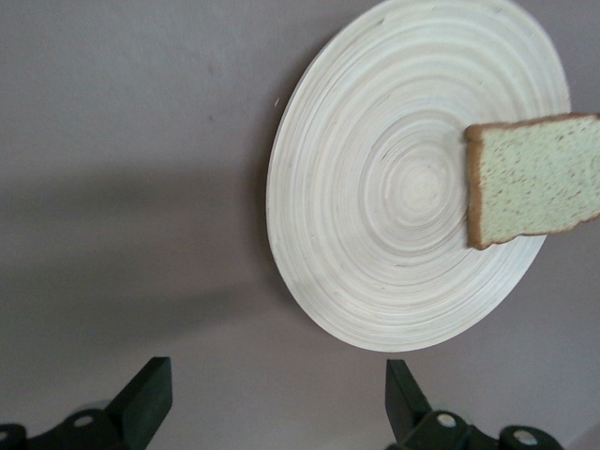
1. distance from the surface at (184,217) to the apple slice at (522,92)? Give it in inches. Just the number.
Not visible
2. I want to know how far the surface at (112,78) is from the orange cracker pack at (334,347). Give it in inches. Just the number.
Can't see any orange cracker pack
